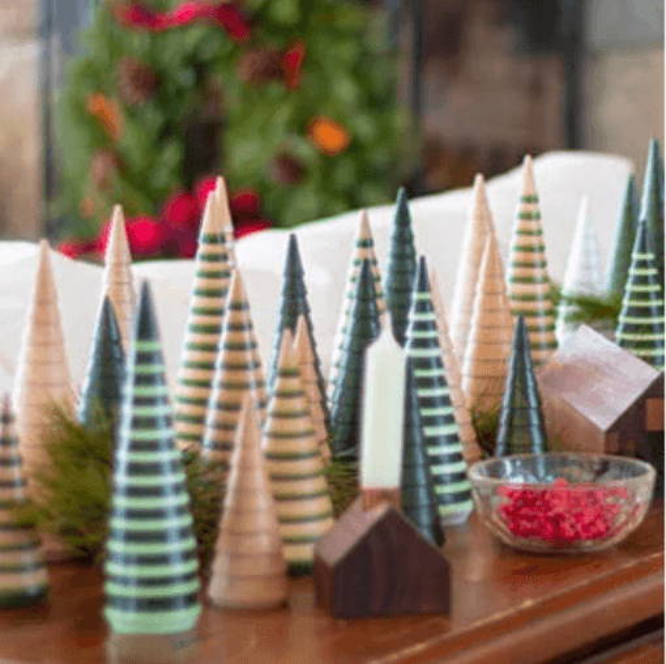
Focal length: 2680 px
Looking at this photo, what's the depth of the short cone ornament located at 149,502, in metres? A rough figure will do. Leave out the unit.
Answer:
1.18
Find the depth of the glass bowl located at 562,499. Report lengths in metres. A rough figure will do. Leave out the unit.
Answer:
1.33
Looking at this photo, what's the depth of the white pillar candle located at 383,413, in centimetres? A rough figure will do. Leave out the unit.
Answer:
120
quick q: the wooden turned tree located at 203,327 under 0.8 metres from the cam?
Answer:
no
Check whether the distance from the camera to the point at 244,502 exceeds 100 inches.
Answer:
no
